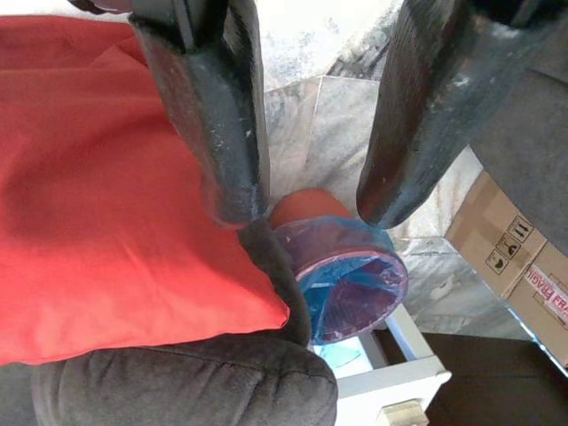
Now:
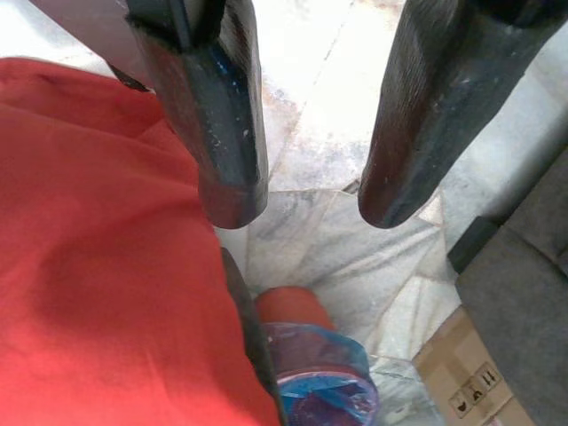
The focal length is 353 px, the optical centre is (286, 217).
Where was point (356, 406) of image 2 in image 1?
[386, 282]
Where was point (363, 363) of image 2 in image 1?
[385, 241]
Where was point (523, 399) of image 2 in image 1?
[549, 235]
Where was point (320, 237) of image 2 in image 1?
[318, 131]
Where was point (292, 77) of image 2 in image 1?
out of view
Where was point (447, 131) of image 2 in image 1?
on the gripper
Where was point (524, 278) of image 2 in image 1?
[538, 113]
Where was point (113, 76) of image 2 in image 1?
[50, 13]
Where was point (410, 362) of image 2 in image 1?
[443, 237]
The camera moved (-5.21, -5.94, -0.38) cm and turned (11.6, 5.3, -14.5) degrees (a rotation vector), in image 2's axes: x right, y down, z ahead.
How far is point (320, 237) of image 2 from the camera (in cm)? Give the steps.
Same point in image 1: (318, 131)
Lens distortion: small
Without the rotation = (318, 131) rotated by (-11.6, -5.3, 14.5) degrees = (296, 210)
Shift in y = 210 - 237 = -27 px
Pixels from centre = 210 - 217 = -7 px
Depth = (focal length * move down - pixels from centre * move ahead) / shift = (353 * (-5.94) - (-7) * (-0.38)) / (-27) = (-2096.82 - 2.66) / (-27) = -2099.48 / (-27) = 77.8 cm
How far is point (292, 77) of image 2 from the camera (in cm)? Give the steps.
Same point in image 1: out of view, so can't triangulate
Depth by eye ~ 58.9 cm
